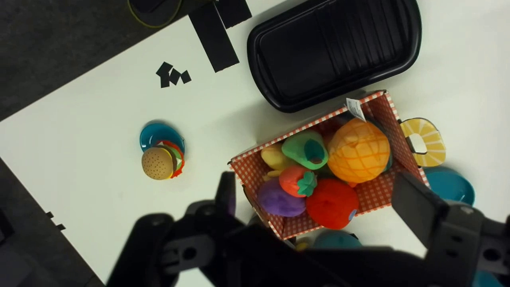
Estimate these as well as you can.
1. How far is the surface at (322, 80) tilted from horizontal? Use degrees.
1°
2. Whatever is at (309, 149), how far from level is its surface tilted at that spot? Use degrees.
53°
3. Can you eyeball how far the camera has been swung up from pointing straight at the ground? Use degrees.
26°
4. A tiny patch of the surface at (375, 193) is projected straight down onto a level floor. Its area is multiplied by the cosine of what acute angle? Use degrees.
77°
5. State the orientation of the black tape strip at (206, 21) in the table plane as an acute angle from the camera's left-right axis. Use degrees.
65°
